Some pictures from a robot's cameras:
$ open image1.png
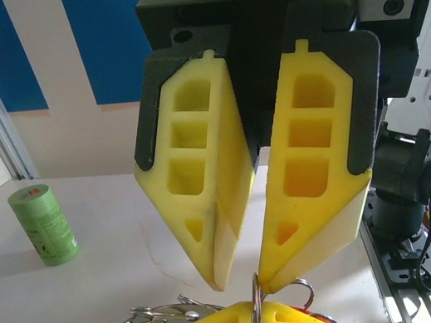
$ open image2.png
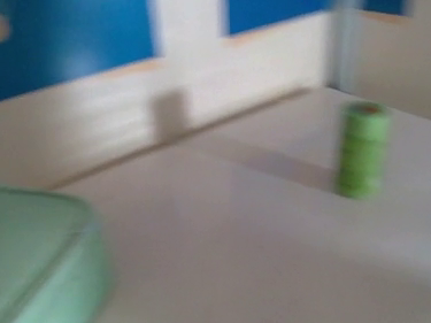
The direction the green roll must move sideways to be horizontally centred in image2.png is left.
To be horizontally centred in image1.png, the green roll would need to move right.
